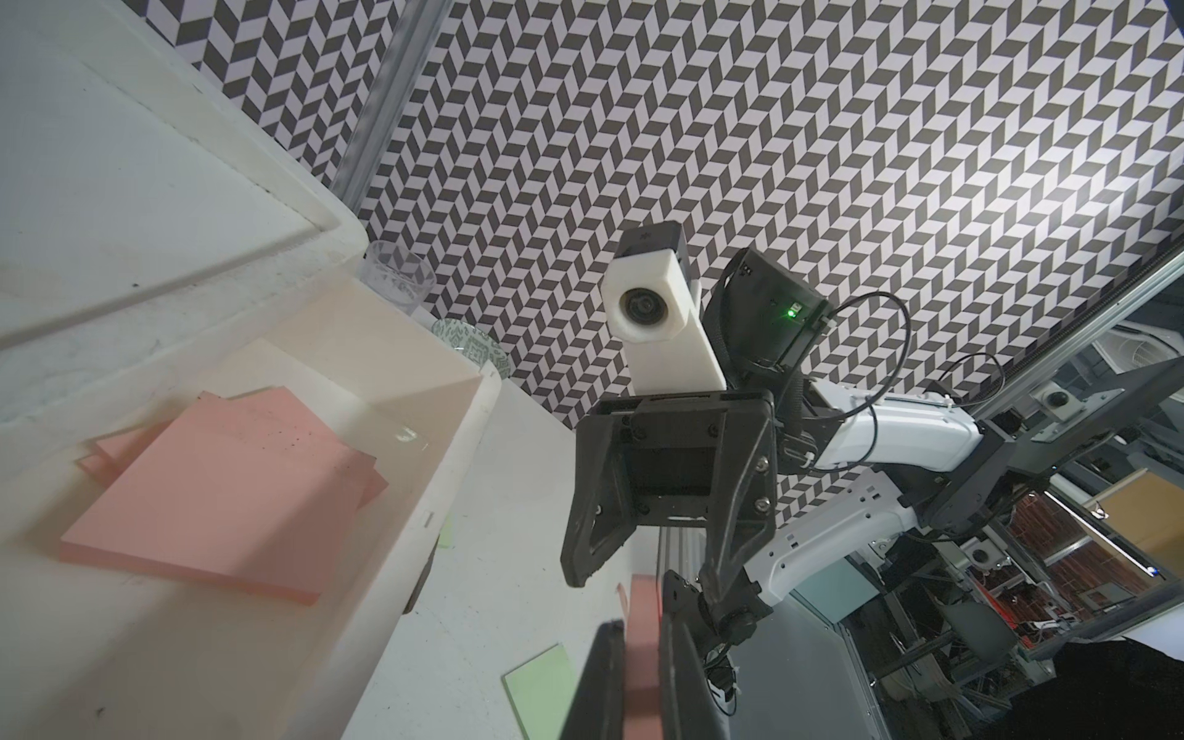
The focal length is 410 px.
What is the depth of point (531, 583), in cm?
47.4
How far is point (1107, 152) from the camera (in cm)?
57.4
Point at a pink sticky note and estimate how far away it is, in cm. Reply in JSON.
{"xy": [232, 504], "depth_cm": 17.7}
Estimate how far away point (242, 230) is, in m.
0.191
